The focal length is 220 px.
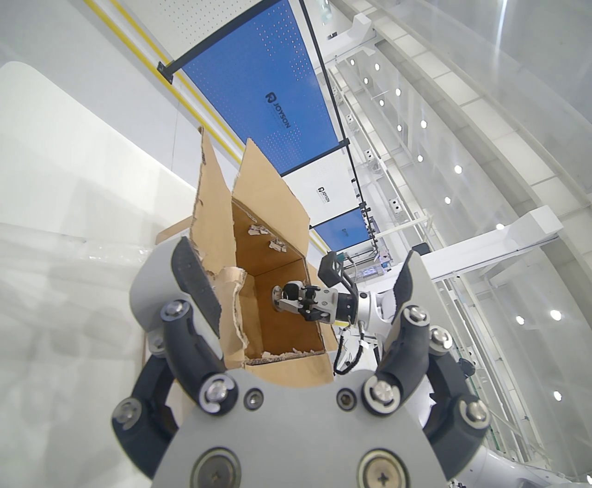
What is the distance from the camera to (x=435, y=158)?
25.313 ft

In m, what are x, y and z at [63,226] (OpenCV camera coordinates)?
(-0.299, -0.022, 0.258)

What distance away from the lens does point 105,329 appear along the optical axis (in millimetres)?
262

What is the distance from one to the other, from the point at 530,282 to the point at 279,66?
862.8cm

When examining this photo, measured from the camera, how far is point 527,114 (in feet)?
18.359

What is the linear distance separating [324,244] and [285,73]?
132.10 inches

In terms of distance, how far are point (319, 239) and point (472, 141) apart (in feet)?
21.817

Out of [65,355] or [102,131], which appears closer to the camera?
[65,355]

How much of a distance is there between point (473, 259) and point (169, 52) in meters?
7.554

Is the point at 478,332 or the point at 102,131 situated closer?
the point at 102,131

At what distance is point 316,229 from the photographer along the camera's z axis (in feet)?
13.712

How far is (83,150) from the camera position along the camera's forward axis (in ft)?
1.010

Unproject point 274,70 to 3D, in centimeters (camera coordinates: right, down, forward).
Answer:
(-23.2, -147.2, 180.9)

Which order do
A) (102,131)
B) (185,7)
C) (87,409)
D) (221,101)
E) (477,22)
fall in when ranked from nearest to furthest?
(87,409) < (102,131) < (185,7) < (221,101) < (477,22)

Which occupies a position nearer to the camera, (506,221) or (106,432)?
(106,432)

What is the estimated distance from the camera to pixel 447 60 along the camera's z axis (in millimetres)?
7071

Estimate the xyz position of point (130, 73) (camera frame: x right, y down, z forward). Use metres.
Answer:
(-1.091, -1.083, 1.304)

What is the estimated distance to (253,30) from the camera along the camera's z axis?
155.6 centimetres

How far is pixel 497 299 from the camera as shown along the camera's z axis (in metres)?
7.109

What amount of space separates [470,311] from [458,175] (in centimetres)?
464.5

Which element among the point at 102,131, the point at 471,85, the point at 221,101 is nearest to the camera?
the point at 102,131

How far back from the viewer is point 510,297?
680.3cm

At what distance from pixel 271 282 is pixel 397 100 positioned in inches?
408.48
